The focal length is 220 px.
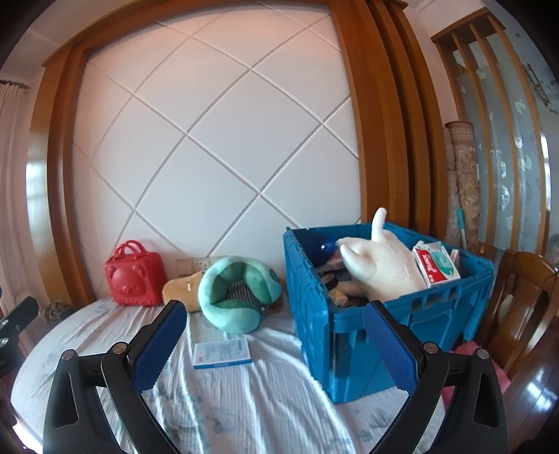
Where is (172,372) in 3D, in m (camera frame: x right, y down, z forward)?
(-0.291, 0.379, 0.480)

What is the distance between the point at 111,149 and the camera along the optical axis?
2.568 feet

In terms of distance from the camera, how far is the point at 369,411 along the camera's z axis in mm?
329

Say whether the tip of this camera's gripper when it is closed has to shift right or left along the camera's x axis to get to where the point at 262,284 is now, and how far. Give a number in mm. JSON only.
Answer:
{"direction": "left", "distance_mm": 39}

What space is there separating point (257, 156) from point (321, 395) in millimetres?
867

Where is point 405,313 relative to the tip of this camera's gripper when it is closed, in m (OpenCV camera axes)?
(0.196, 0.076, 0.142)

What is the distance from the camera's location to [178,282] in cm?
80.1

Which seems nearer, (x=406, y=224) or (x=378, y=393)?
(x=378, y=393)

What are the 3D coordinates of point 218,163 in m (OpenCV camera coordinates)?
(-0.238, -0.322, 0.857)

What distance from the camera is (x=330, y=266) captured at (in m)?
0.499

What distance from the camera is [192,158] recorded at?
2.761 feet

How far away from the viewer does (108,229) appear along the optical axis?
2.862ft

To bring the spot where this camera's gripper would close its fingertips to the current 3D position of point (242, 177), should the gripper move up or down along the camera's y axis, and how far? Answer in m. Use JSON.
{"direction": "up", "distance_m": 0.298}

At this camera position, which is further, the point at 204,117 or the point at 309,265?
the point at 204,117

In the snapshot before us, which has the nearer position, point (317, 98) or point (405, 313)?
point (405, 313)

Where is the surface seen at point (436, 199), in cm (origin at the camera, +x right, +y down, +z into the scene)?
(76.9, -18.8, 80.8)

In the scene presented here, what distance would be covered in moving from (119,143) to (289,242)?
0.944m

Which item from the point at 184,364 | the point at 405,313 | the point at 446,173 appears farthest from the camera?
the point at 446,173

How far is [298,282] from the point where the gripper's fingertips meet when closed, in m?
0.317

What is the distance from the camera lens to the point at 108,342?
0.557 meters

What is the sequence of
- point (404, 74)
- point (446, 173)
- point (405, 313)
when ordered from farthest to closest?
point (446, 173) > point (404, 74) > point (405, 313)

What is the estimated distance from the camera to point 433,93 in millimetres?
673

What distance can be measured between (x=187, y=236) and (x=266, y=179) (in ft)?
1.421

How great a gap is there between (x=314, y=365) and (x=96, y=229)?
3.863 feet

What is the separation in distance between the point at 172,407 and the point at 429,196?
47.69 inches

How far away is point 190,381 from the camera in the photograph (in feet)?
1.501

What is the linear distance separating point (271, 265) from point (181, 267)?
1.380 feet
